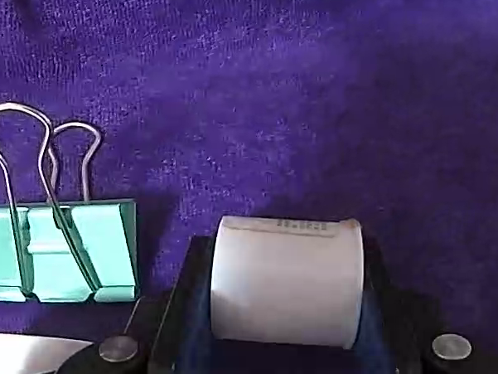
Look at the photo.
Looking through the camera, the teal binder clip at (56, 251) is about 11.1 cm away.
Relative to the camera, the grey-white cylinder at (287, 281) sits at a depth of 9.8 cm.
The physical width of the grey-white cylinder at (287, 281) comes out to 3.0 cm.
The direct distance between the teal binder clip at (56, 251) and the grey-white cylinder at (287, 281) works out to 5.7 cm.
